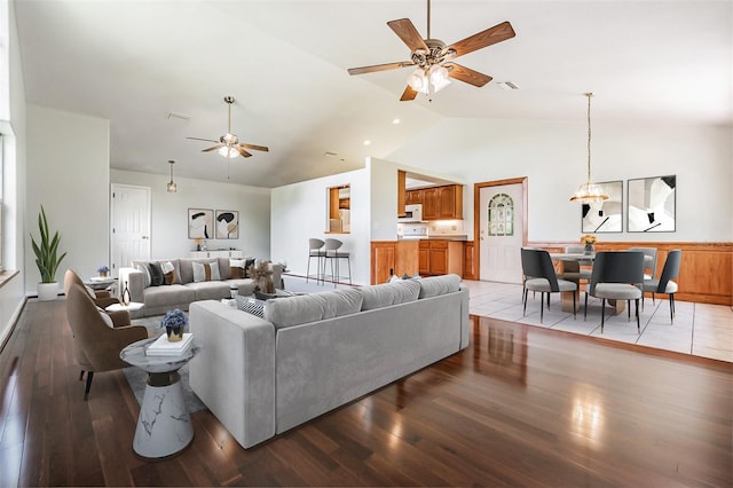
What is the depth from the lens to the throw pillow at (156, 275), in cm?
481.2
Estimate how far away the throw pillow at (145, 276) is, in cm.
470.3
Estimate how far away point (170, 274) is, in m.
4.930
